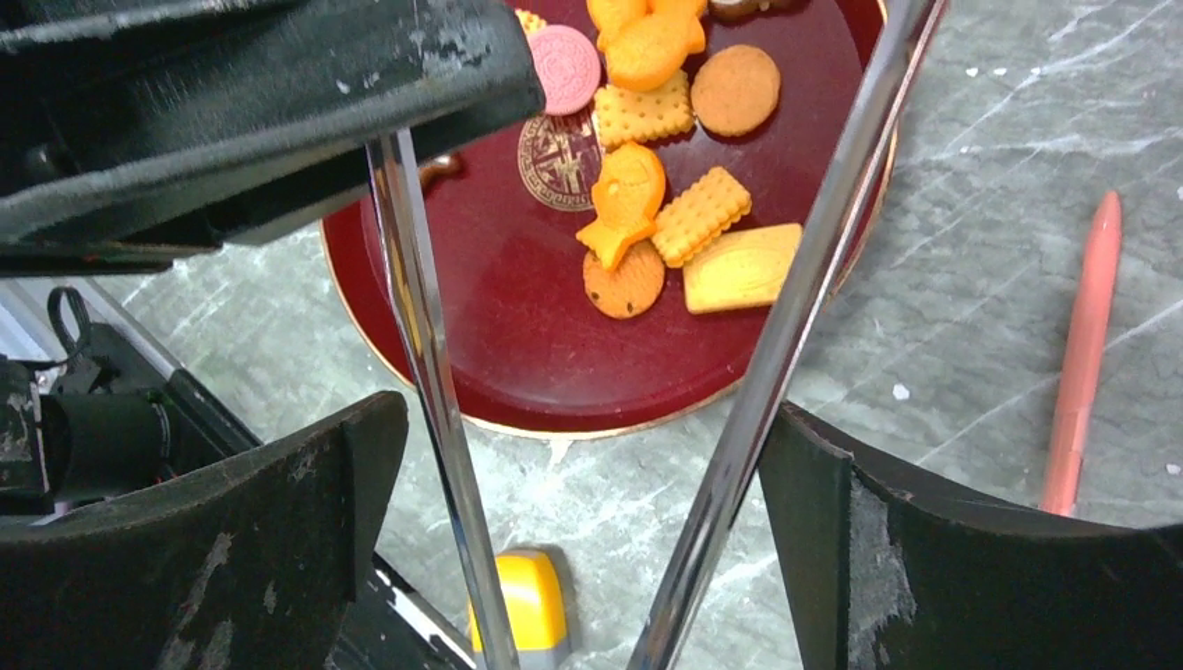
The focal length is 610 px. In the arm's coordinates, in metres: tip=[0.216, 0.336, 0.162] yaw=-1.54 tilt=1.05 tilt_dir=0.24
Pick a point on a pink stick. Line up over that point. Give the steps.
Pink stick: pixel (1081, 351)
Where the gripper would land: (688, 412)
Gap right in the picture ≈ 0.153 m
Gap up in the picture ≈ 0.022 m
Picture right, in the arm's axes = (cos(yaw), sin(yaw)) = (cos(-1.54), sin(-1.54)) = (0.031, -1.000)
Picture up, in the arm's axes = (-sin(yaw), cos(yaw)) = (1.000, 0.031)
Move = gap right × picture right + gap up × picture up = 0.153 × (0.031, -1.000) + 0.022 × (1.000, 0.031) = (0.027, -0.152) m
Goal = tip + move = (0.216, 0.336) + (0.027, -0.152) = (0.243, 0.184) m
Distance to move = √(0.027² + (-0.152)²) = 0.154 m
Lined up before the move (within 0.02 m)? 0.154 ≥ 0.02, so no
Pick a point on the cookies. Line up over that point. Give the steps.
Cookies: pixel (642, 197)
Where the gripper would land: (688, 412)
Gap right in the picture ≈ -0.019 m
Gap up in the picture ≈ 0.100 m
Picture right, in the arm's axes = (cos(yaw), sin(yaw)) = (cos(-1.54), sin(-1.54)) = (0.031, -1.000)
Picture up, in the arm's axes = (-sin(yaw), cos(yaw)) = (1.000, 0.031)
Move = gap right × picture right + gap up × picture up = -0.019 × (0.031, -1.000) + 0.100 × (1.000, 0.031) = (0.099, 0.022) m
Goal = tip + move = (0.216, 0.336) + (0.099, 0.022) = (0.315, 0.358) m
Distance to move = √(0.099² + 0.022²) = 0.101 m
Lined up before the move (within 0.02 m)? 0.101 ≥ 0.02, so no
